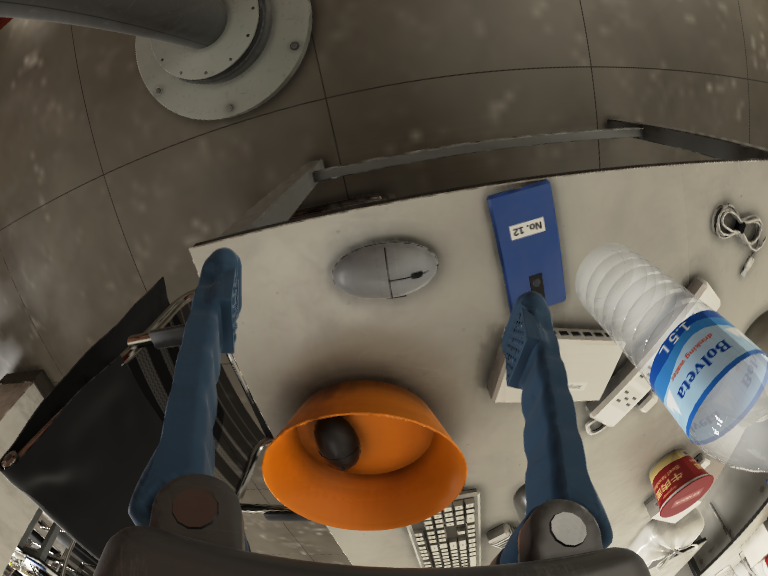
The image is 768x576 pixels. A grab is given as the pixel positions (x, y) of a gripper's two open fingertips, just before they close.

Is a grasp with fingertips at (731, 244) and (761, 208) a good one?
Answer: Yes

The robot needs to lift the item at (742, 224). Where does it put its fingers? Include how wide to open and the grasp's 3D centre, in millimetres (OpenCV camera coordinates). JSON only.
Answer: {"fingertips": [[731, 242], [742, 209]], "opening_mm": 52, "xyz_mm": [503, -88, 386]}

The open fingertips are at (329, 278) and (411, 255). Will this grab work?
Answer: No

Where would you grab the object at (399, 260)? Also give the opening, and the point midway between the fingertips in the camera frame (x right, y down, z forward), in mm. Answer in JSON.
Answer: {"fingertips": [[352, 242], [419, 291]], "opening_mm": 90, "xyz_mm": [3, -21, 405]}

